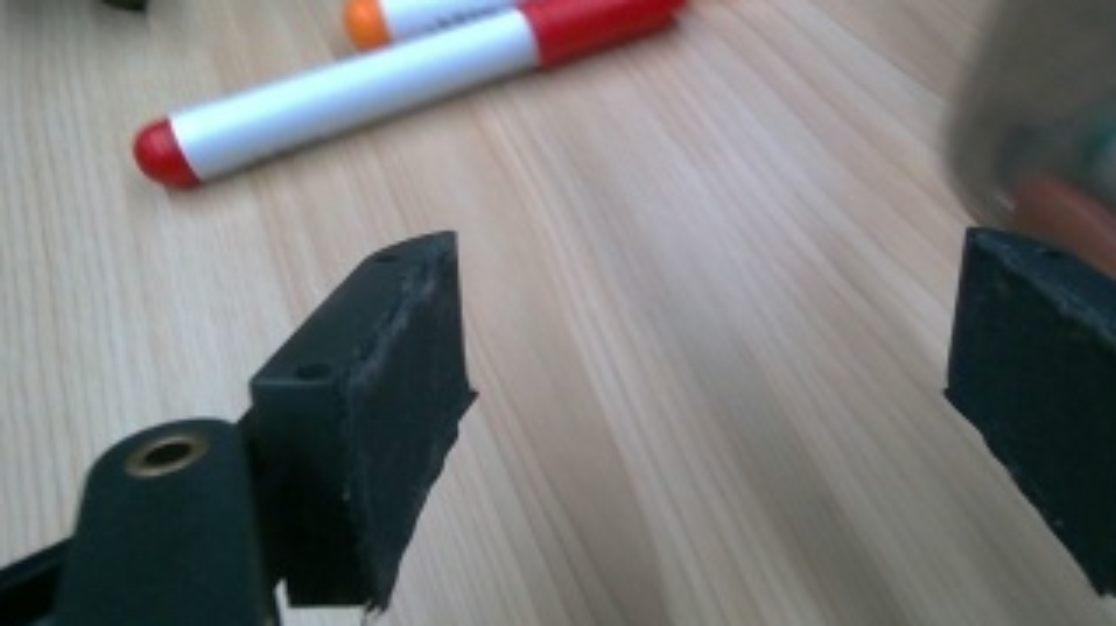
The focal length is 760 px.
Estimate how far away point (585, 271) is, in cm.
16.4
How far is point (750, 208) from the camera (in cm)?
17.5
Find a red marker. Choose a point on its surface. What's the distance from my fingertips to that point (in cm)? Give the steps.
Where the fingertips would meet: pixel (702, 268), depth ≈ 11.2 cm
Red marker: pixel (225, 134), depth ≈ 16.3 cm
Ahead = object depth - fingertip depth = 16.3 - 11.2 = 5.1 cm
Right of the fingertips ≈ -9.9 cm
Down from the fingertips ≈ -2.6 cm
Distance = √(ahead² + right² + down²) = √(5.1² + (-9.9)² + (-2.6)²) = 11.4 cm
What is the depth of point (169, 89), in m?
0.186
